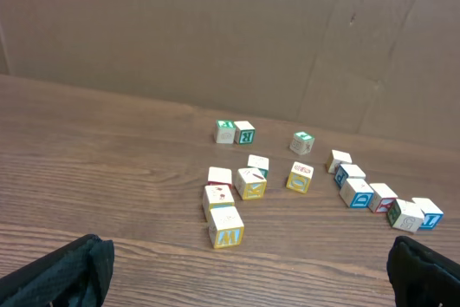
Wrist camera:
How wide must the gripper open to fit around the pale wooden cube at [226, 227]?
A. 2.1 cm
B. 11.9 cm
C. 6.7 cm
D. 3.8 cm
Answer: D
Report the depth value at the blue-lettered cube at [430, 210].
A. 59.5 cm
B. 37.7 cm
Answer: B
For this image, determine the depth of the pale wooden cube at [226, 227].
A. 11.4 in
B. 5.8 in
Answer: A
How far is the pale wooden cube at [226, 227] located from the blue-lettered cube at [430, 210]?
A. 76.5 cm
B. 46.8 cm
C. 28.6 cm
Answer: C
